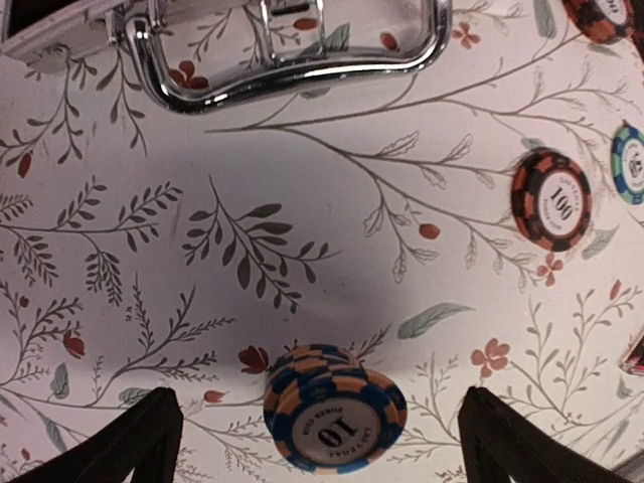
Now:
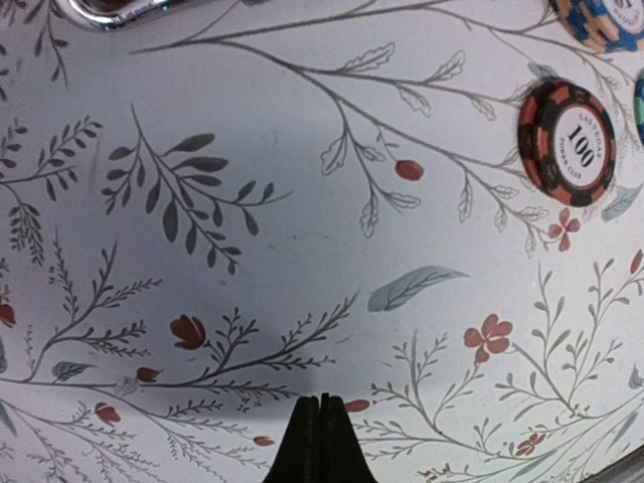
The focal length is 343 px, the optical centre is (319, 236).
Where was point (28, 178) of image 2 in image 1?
[108, 230]
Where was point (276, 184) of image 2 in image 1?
[329, 244]
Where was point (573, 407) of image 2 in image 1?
[566, 415]
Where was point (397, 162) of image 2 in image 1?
[420, 225]
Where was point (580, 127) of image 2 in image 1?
[560, 188]
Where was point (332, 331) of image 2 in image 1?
[370, 355]
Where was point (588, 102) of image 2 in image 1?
[568, 167]
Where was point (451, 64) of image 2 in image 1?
[461, 146]
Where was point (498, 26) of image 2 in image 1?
[498, 110]
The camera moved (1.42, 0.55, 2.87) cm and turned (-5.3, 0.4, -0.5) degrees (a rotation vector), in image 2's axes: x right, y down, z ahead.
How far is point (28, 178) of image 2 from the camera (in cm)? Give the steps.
In image 1: (108, 230)
Lens distortion: too large to triangulate
Depth: about 8.3 cm
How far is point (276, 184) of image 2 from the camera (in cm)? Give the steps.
In image 1: (329, 244)
Lens distortion: small
Without the rotation = (329, 244) rotated by (5.3, -0.4, 0.5) degrees = (327, 212)
Disparity in x = 327 - 276 = 51 px
Pixels from centre = 327 - 319 = 8 px
Depth = (focal length * move right - pixels from centre * move ahead) / disparity = (343 * 1.42 - 8 * 2.87) / 51 = (487.06 - 22.96) / 51 = 464.1 / 51 = 9.1 cm
